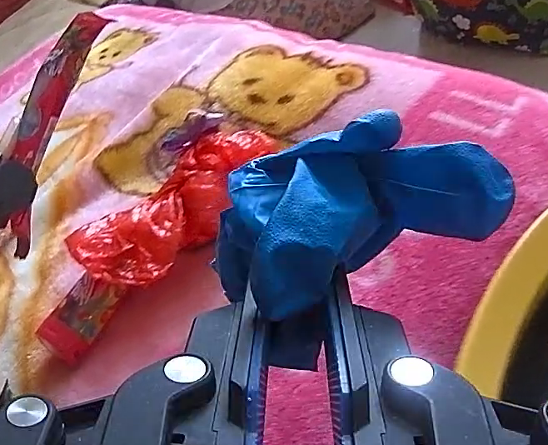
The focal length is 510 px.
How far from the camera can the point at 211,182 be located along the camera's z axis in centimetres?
31.3

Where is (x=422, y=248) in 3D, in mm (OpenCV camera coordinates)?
(80, 16, 271)

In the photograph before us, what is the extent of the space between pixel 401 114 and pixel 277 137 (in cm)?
9.5

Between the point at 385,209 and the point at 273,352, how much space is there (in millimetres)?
41

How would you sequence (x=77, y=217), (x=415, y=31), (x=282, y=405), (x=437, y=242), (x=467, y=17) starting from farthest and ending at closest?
(x=415, y=31), (x=467, y=17), (x=77, y=217), (x=437, y=242), (x=282, y=405)

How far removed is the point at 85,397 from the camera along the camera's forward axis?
26.8cm

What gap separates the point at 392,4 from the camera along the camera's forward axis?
1.493 metres

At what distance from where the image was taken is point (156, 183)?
0.401 m

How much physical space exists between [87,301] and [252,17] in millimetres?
1219

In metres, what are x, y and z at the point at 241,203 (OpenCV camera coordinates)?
(-0.008, -0.004, 0.120)

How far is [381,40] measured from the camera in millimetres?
1395

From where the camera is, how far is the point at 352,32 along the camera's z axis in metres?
1.475

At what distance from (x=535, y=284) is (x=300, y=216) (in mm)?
131

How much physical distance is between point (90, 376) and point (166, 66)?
0.361 metres

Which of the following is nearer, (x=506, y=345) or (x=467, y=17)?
(x=506, y=345)

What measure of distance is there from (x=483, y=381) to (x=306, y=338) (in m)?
0.090

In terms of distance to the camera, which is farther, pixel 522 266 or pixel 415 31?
pixel 415 31

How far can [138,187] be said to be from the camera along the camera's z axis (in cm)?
40.5

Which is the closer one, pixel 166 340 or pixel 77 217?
pixel 166 340

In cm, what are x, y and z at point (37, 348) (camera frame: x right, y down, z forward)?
(-15.4, 8.7, 30.4)

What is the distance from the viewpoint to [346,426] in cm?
7.5

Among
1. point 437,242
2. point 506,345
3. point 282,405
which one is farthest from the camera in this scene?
point 437,242

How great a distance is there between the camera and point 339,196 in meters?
0.107
